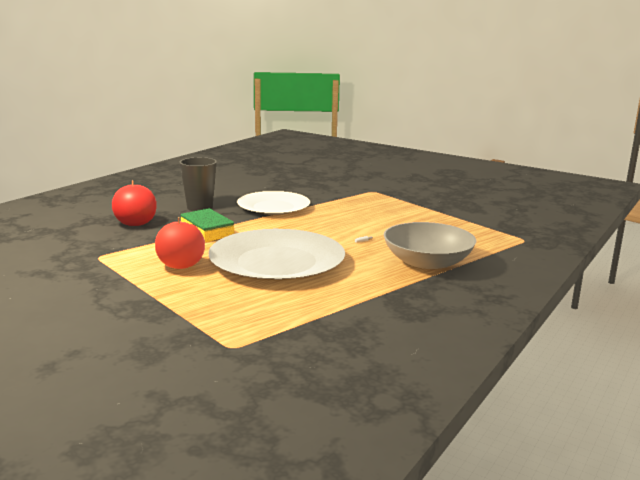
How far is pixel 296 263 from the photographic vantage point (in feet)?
3.746

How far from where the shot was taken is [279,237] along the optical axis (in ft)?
4.042

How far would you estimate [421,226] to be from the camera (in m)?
1.227

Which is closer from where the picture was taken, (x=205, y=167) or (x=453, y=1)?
(x=205, y=167)

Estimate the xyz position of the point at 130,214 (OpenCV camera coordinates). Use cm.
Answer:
(-34.3, -4.6, 127.0)

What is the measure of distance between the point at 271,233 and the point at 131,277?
0.876 ft

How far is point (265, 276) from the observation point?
1060 mm

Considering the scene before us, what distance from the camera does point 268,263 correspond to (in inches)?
44.85

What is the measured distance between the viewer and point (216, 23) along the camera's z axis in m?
3.605

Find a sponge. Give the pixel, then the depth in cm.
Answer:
[210, 224], 124.0 cm

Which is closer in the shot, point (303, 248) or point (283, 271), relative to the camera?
point (283, 271)

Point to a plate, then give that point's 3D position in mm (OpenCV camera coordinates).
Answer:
(273, 202), at (-96, -78, 1453)

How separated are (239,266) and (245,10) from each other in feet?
9.055

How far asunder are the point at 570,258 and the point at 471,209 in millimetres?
291

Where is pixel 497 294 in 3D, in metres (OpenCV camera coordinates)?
(0.267, 0.082, 1.055)

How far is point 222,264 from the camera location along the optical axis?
109.9 cm

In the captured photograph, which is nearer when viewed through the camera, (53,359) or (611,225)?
(53,359)

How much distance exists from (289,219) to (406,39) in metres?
2.549

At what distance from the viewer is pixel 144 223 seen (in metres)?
1.300
